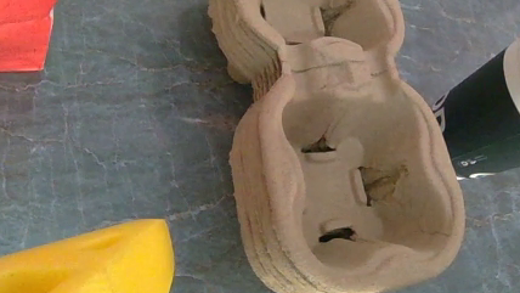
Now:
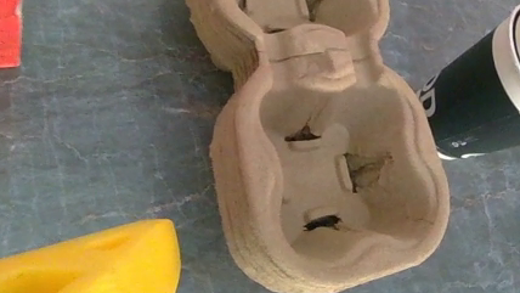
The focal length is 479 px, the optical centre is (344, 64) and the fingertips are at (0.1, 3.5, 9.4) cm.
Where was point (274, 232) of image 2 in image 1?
[297, 238]
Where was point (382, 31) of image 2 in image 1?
[398, 46]
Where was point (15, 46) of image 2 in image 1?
[42, 50]
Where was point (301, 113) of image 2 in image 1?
[319, 125]
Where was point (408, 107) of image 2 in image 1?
[424, 121]
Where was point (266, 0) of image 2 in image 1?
[284, 15]
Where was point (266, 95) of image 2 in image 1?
[288, 104]
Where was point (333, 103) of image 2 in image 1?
[350, 116]
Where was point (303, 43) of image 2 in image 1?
[323, 54]
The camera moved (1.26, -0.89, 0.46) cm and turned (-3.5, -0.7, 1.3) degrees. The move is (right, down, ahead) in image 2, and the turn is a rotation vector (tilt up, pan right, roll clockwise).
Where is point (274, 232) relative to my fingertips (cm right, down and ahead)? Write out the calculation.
In image 1: (297, 238)
Lens distortion: small
Without the rotation = (297, 238) rotated by (3.5, 0.7, -1.3) degrees = (307, 206)
Shift in x = 307 - 274 = 33 px
Pixels from centre = 307 - 344 = -37 px
Depth = (focal length * move right - pixels from centre * move ahead) / shift = (479 * 1.26 - (-37) * 0.46) / 33 = (603.54 - (-17.02)) / 33 = 620.56 / 33 = 18.8 cm
Right of the camera = (x - centre x) * depth / focal length = (274 - 344) * 18.8 / 479 = -2.7 cm
Down from the camera = (y - centre y) * depth / focal length = (232 - 64) * 18.8 / 479 = 6.6 cm
Offset = (right, down, depth) - fingertips = (-2.7, 6.6, 18.8) - (0.1, 3.5, 9.4) = (-2.8, 3.1, 9.4) cm
Would closing now pinch that exact spot? no
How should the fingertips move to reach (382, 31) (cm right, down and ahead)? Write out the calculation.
In image 1: (398, 46)
Lens distortion: small
Without the rotation = (398, 46) rotated by (3.5, 0.7, -1.3) degrees = (403, 15)
Shift in x = 403 - 382 = 21 px
Pixels from centre = 403 - 344 = 59 px
Depth = (focal length * move right - pixels from centre * move ahead) / shift = (479 * 1.26 - 59 * 0.46) / 21 = (603.54 - 27.14) / 21 = 576.4 / 21 = 27.4 cm
Right of the camera = (x - centre x) * depth / focal length = (382 - 344) * 27.4 / 479 = 2.2 cm
Down from the camera = (y - centre y) * depth / focal length = (31 - 64) * 27.4 / 479 = -1.9 cm
Offset = (right, down, depth) - fingertips = (2.2, -1.9, 27.4) - (0.1, 3.5, 9.4) = (2.1, -5.4, 18.0) cm
Would closing now pinch that exact spot? no
